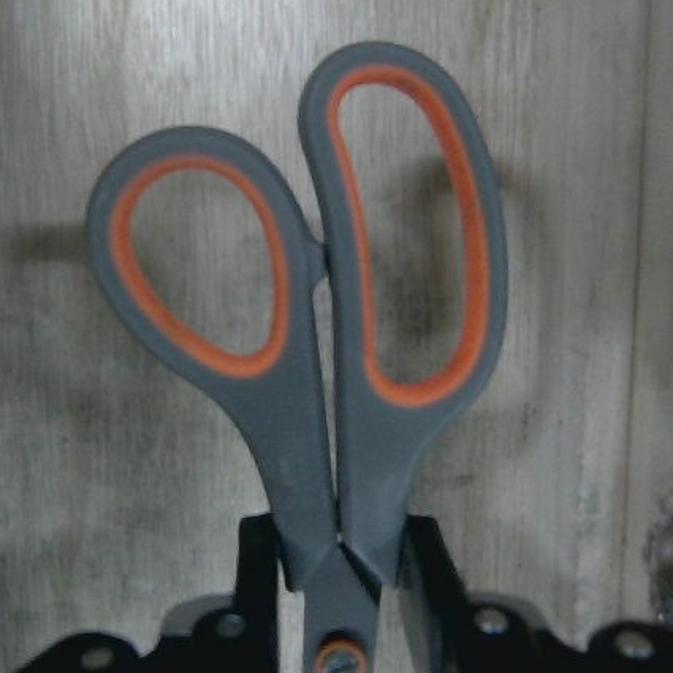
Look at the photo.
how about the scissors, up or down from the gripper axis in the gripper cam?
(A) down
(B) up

B

